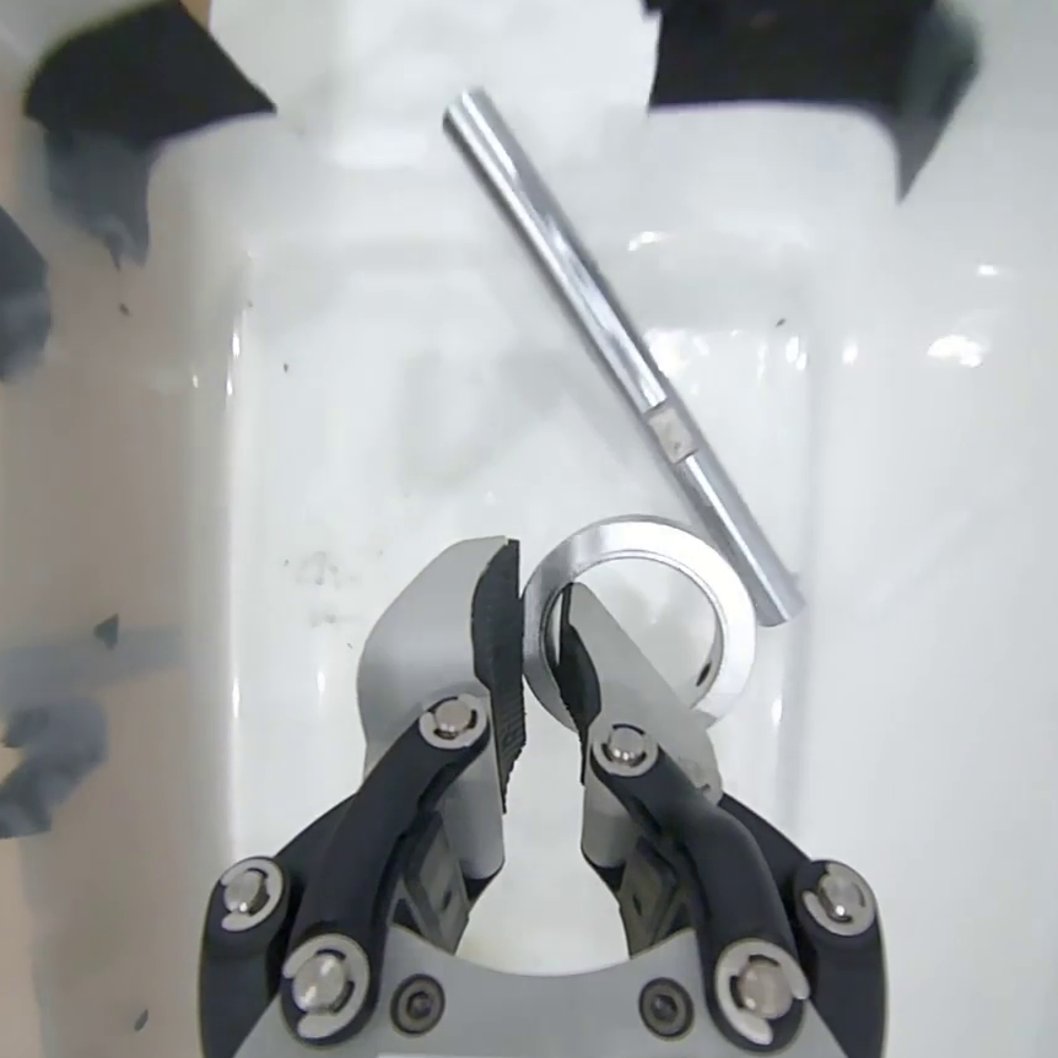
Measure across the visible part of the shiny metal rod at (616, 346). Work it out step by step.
Physical size ~ 17.2 cm
Opposite edges: (458, 99), (791, 619)
Size in the image = sqrt((791 - 458)**2 + (619 - 99)**2) = 617 px
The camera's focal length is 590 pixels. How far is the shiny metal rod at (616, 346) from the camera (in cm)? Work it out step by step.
Depth = focal length * physical size / size in the image = 590 * 17.2 / 617 = 16.4 cm
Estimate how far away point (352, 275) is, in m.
0.175
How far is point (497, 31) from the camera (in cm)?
16.8
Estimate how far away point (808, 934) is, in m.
0.068
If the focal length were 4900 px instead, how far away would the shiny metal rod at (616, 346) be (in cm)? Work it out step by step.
Depth = focal length * physical size / size in the image = 4900 * 17.2 / 617 = 136.6 cm
